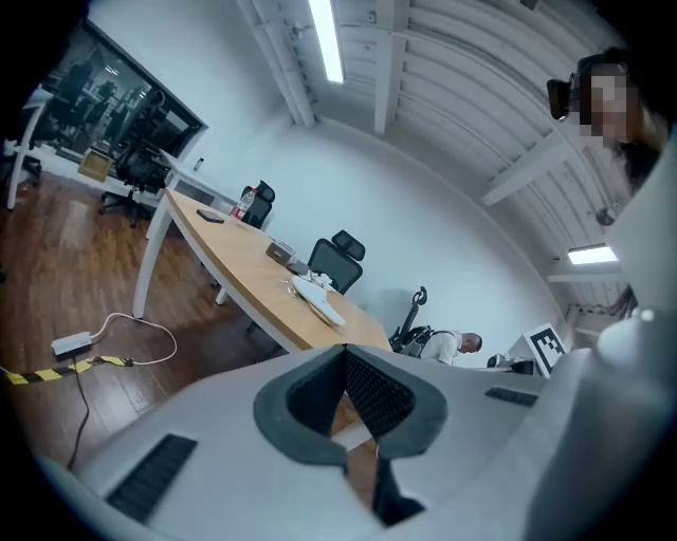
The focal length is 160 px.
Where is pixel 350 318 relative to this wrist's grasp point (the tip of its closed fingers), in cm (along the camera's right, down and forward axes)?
(3.6, 18.2, 62.5)

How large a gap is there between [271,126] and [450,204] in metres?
3.191

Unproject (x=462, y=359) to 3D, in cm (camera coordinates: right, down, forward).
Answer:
(164.0, 123.3, 168.4)

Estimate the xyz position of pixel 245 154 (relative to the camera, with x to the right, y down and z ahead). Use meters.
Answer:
(-1.649, -1.979, 2.172)

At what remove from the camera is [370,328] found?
808mm

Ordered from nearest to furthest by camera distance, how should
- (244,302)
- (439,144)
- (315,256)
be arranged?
(244,302), (315,256), (439,144)

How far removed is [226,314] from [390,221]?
201.4 cm

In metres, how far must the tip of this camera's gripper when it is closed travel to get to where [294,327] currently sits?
0.291

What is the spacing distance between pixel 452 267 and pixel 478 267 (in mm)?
417

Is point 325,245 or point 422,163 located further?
point 422,163

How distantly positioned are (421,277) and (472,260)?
76.4cm

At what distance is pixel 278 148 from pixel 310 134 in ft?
1.823

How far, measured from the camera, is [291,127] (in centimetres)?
214.0

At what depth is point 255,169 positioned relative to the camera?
84.65 inches

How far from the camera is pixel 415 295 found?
1642 mm

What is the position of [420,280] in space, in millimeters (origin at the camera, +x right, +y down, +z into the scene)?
(966, 142, 1838)

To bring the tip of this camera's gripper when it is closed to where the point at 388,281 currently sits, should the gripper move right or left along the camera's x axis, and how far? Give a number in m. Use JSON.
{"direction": "right", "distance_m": 0.563}

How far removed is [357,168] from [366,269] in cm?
138.1

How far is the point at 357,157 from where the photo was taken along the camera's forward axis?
77.15 inches

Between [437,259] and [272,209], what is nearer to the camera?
[437,259]

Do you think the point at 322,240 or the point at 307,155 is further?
the point at 307,155

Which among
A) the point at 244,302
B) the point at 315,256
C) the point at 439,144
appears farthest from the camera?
the point at 439,144

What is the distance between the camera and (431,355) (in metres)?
1.168

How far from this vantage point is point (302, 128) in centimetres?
211.4

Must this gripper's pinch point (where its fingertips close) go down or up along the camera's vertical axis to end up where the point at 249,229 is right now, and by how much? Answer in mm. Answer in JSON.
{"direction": "up", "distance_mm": 307}

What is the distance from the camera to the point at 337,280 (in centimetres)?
148.7

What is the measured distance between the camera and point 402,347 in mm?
1382
